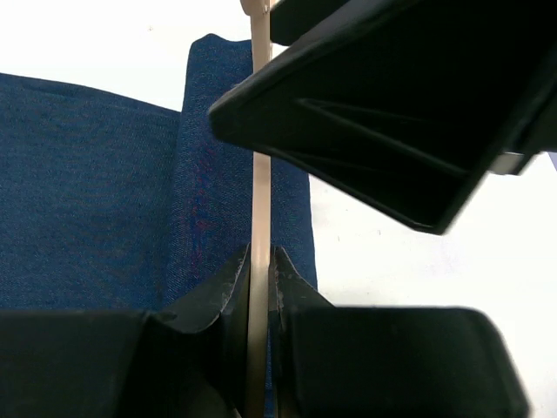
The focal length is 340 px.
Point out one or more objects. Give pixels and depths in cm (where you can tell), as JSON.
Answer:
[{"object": "hanger", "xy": [259, 200]}, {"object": "trousers", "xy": [97, 192], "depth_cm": 23.5}]

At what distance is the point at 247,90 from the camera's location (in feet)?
0.313

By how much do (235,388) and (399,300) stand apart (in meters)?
0.272

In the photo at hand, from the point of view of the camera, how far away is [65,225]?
0.723ft

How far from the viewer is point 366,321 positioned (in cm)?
3.4

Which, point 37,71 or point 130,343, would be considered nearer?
point 130,343

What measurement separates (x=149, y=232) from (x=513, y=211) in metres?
0.476

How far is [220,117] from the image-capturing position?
10.5cm

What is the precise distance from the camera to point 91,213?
0.752 ft

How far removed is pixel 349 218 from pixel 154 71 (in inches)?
9.20

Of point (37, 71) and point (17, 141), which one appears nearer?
point (17, 141)

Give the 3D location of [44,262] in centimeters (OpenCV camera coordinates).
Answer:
(-14.3, 3.0, 20.8)

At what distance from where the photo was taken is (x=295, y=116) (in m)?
0.096

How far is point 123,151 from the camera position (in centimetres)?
25.2

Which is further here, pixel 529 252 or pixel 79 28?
pixel 529 252

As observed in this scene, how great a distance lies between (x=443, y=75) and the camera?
0.074 m

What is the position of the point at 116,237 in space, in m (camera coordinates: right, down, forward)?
(-0.109, 0.015, 0.231)

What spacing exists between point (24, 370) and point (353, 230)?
32.4 centimetres
